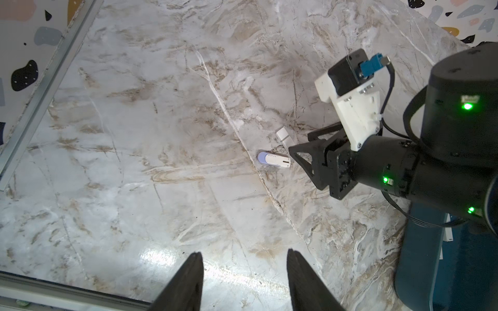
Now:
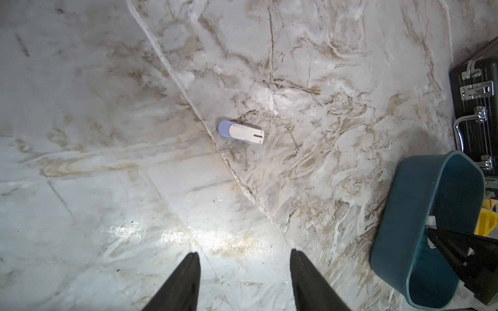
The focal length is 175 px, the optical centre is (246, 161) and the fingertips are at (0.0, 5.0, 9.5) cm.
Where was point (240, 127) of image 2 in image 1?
[273, 156]
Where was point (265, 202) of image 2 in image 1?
[291, 215]
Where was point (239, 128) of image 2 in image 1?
[272, 157]
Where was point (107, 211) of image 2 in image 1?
[182, 207]
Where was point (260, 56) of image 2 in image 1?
[287, 109]
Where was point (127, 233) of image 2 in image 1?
[192, 225]
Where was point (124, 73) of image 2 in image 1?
[203, 121]
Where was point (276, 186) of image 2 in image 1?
[299, 203]
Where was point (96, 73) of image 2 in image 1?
[188, 121]
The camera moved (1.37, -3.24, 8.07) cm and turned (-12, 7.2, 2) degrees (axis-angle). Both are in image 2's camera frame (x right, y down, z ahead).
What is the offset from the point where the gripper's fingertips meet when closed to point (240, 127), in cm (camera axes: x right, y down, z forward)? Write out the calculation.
Same point in image 1: (273, 156)
Lens distortion: small
Corrected for the turn = (273, 156) rotated by (12, -7.2, -2) degrees = (250, 118)
Disparity in x = 250 − 240 = 10 px
Pixels from centre = 250 − 246 = 4 px
Depth = (focal length × move right − pixels from centre × move ahead) / disparity = (175 × 1.37 − 4 × 8.07) / 10 = (239.75 − 32.28) / 10 = 207.47 / 10 = 20.7 cm
Right of the camera ≈ -0.7 cm
Down from the camera ≈ -3.7 cm
From the fingertips = (right, down, depth) − fingertips = (-0.7, -3.7, 20.7) − (0.0, 5.0, 9.5) = (-0.7, -8.7, 11.2) cm
Between the fingers? no
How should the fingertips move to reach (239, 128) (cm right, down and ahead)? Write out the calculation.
Same point in image 1: (272, 157)
Lens distortion: small
Corrected for the turn = (272, 157) rotated by (12, -7.2, -2) degrees = (249, 119)
Disparity in x = 249 − 239 = 10 px
Pixels from centre = 249 − 246 = 3 px
Depth = (focal length × move right − pixels from centre × move ahead) / disparity = (175 × 1.37 − 3 × 8.07) / 10 = (239.75 − 24.21) / 10 = 215.54 / 10 = 21.6 cm
Right of the camera ≈ -0.8 cm
Down from the camera ≈ -3.7 cm
From the fingertips = (right, down, depth) − fingertips = (-0.8, -3.7, 21.6) − (0.0, 5.0, 9.5) = (-0.8, -8.7, 12.1) cm
Between the fingers? no
